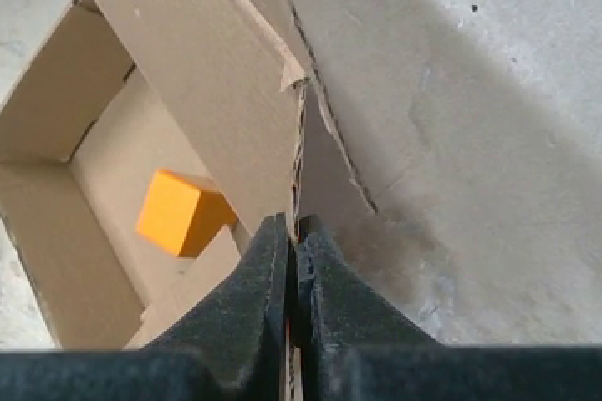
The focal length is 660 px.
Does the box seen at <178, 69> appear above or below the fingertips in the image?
Above
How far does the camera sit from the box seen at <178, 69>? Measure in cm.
22.4 cm
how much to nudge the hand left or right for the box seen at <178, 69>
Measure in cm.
Left by 4.1 cm
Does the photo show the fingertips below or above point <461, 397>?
Above
